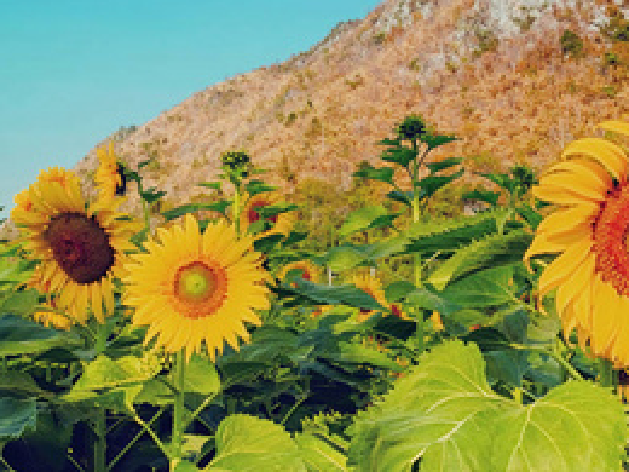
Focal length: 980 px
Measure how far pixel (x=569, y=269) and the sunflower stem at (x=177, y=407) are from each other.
Roughly 417 mm.

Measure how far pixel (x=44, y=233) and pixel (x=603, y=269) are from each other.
Roughly 739 mm.

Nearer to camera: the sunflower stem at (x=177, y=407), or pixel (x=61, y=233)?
Going with the sunflower stem at (x=177, y=407).

